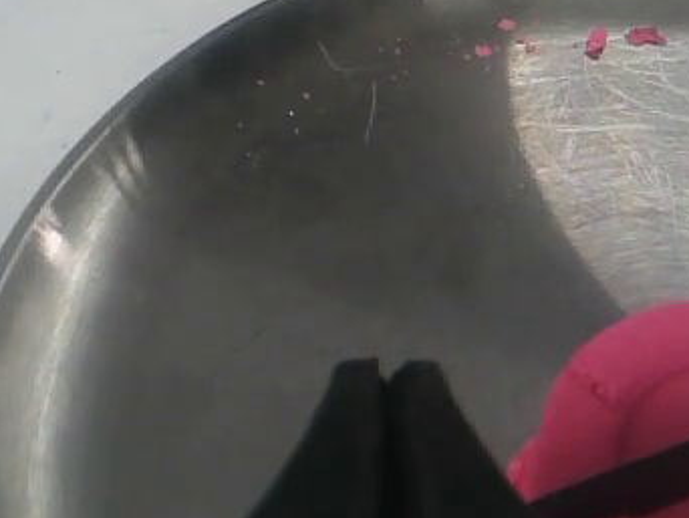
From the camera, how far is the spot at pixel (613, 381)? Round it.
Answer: Approximately 6in
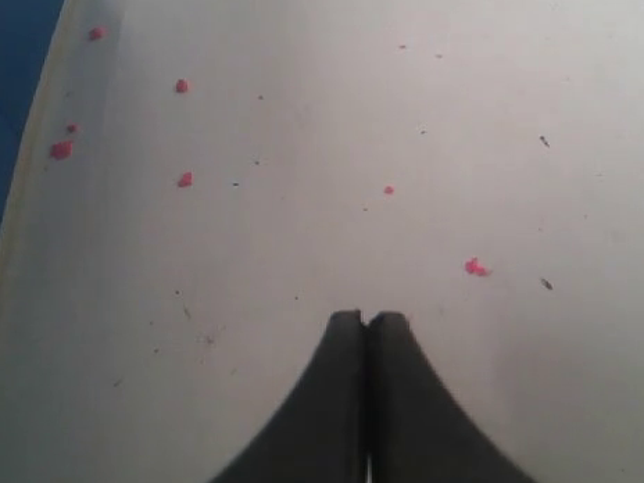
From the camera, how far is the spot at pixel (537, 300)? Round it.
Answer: Approximately 10in
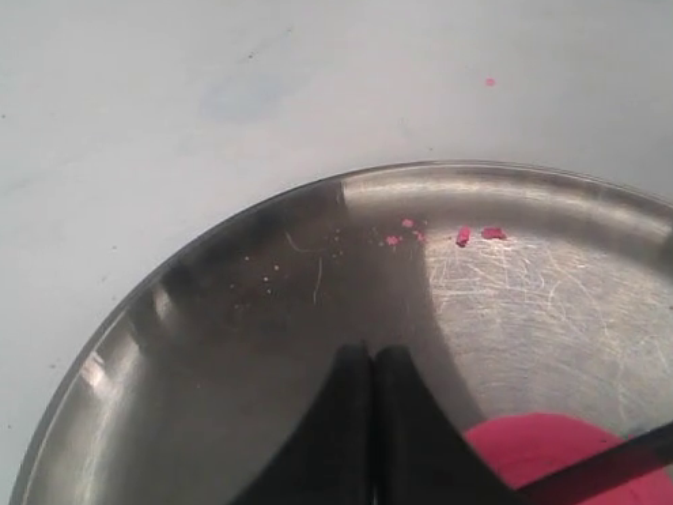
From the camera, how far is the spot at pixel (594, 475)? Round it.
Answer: Approximately 6in
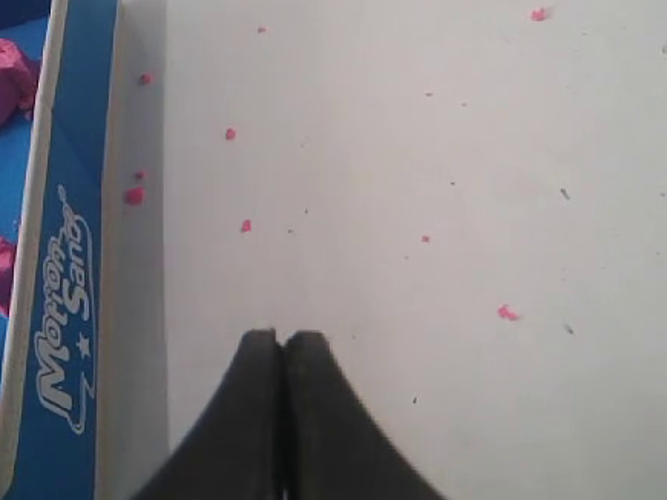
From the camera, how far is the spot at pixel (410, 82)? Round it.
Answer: Approximately 18in
